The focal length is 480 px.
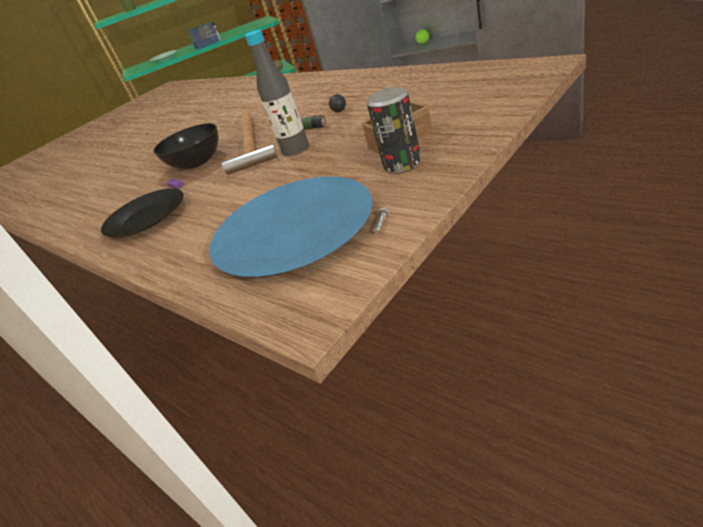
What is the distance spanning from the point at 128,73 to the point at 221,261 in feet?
6.94

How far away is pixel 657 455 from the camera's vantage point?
3.377ft

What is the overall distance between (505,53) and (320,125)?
4.484ft

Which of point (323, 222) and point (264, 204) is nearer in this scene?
point (323, 222)

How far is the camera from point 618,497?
0.99 m

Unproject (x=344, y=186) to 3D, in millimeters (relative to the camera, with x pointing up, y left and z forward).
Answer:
(124, 11, 774)

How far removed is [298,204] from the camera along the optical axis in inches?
31.23

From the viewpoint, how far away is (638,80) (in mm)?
2439

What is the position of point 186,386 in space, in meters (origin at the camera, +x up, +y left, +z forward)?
(-0.406, 0.546, 1.590)

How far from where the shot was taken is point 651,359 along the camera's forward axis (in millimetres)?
1209

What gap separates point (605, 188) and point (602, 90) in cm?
94.0

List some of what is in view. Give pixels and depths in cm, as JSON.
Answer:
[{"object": "battery", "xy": [314, 122], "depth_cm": 104.3}, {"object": "can", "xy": [394, 129], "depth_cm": 73.9}, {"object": "plate", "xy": [141, 212], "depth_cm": 94.4}, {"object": "hammer", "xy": [249, 149], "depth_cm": 99.9}]

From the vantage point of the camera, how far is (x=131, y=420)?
0.34 metres

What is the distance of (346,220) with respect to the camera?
0.70 metres

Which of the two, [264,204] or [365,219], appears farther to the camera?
[264,204]

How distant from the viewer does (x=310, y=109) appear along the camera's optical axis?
1.18 m

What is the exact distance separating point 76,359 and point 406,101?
22.91 inches

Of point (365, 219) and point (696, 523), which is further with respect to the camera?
point (696, 523)
